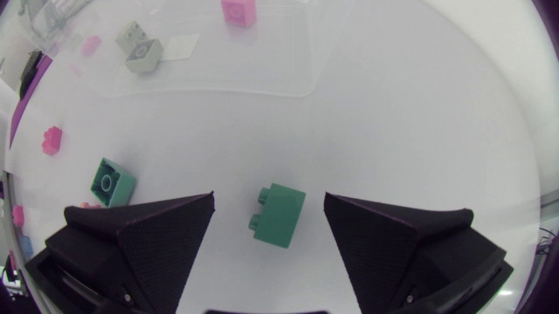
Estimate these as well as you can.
Query: How far should the jaws open to grab the green brick near (278, 215)?
Result: 20 mm
